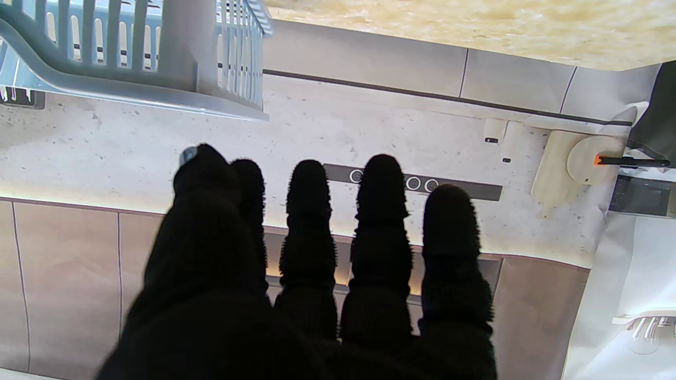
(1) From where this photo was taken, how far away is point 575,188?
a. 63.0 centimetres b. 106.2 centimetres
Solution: a. 63.0 centimetres
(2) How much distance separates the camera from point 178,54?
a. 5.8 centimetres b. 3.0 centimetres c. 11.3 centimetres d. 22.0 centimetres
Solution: d. 22.0 centimetres
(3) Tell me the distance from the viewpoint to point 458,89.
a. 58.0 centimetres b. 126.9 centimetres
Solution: a. 58.0 centimetres
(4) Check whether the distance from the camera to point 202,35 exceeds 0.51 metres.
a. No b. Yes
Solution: a. No
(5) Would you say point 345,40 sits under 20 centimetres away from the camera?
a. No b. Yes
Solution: a. No
